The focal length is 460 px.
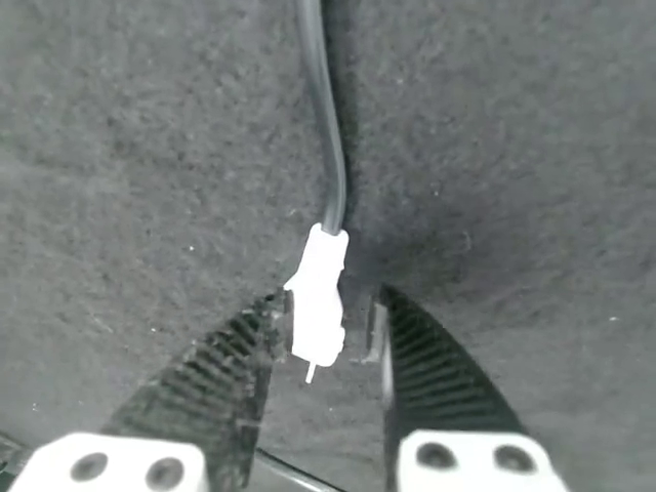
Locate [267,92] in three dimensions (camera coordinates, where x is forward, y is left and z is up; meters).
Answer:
(0.099, 0.012, 0.031)

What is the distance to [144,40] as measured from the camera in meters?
0.095

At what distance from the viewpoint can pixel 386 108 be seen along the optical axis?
0.319 feet

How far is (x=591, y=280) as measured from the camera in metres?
0.119

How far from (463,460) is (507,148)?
62 mm

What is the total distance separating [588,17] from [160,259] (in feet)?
0.386

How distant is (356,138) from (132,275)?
0.083 m

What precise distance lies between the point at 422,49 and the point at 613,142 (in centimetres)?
4.4

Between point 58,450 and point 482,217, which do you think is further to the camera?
point 482,217

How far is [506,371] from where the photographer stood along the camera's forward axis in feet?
0.484

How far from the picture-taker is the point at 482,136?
99mm

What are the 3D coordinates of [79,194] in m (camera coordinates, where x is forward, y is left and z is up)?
(0.124, 0.064, 0.012)

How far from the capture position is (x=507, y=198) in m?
0.107

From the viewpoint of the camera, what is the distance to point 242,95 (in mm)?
100

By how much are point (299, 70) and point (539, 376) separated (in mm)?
119

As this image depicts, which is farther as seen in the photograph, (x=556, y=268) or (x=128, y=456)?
(x=556, y=268)

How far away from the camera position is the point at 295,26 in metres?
0.089

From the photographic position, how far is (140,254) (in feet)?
0.445

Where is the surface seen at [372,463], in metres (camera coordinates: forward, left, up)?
(0.200, -0.022, -0.096)

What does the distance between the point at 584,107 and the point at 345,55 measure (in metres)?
0.048

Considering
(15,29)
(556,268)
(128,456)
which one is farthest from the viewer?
(556,268)

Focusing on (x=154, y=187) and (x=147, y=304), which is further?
(x=147, y=304)

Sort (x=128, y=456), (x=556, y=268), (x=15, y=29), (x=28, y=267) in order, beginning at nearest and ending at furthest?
(x=128, y=456)
(x=15, y=29)
(x=556, y=268)
(x=28, y=267)
